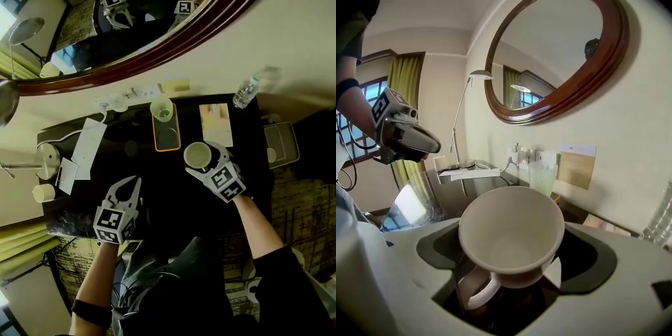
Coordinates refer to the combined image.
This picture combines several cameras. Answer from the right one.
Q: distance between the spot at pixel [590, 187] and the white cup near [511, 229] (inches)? 10.0 in.
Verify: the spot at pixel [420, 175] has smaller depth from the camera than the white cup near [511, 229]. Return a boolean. False
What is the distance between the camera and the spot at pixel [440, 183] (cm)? 44.9 cm.
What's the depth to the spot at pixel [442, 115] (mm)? 1091 mm.
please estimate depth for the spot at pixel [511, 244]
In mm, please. 89 mm.
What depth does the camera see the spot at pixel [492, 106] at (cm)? 53.4 cm.
